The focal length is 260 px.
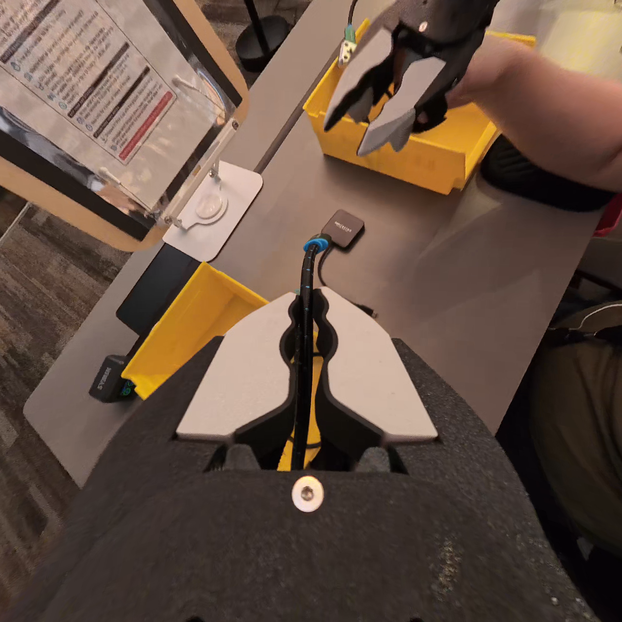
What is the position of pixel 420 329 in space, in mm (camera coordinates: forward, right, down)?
(408, 170, 29)

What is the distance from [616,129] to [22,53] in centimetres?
67.1

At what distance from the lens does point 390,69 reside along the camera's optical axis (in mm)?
248

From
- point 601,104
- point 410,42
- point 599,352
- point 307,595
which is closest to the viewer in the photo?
point 307,595

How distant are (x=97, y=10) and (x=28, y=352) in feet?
6.791

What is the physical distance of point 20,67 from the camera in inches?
10.75

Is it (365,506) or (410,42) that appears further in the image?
(410,42)

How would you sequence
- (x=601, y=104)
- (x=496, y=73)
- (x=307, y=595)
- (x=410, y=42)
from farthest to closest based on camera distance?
(x=601, y=104)
(x=496, y=73)
(x=410, y=42)
(x=307, y=595)

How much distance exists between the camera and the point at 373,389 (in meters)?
0.075

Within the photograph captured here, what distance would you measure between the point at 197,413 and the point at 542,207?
0.557 meters

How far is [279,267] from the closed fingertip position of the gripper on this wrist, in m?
0.363

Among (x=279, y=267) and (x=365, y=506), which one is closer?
(x=365, y=506)

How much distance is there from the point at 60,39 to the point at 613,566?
3.532 ft

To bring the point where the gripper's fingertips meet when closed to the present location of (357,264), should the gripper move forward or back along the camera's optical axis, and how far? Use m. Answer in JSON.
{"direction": "forward", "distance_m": 0.317}

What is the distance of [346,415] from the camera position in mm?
68

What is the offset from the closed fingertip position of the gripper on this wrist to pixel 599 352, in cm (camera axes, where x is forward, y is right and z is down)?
(21.4, 39.7, 6.5)

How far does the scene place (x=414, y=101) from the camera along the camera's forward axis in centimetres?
22.5

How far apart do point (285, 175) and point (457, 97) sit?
0.346 metres

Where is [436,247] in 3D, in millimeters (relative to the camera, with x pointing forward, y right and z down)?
(436, 210, -107)

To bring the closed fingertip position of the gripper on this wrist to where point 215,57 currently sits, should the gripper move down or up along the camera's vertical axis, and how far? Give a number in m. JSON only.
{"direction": "up", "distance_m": 0.371}

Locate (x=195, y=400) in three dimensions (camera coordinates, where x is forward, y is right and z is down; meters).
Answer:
(0.071, -0.031, 0.024)

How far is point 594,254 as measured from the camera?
0.467 metres

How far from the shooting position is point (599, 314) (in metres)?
0.407

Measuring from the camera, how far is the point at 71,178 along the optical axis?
0.328 meters

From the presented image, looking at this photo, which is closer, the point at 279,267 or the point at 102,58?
the point at 102,58

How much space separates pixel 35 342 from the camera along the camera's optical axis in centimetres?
160.7

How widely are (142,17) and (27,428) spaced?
2057 millimetres
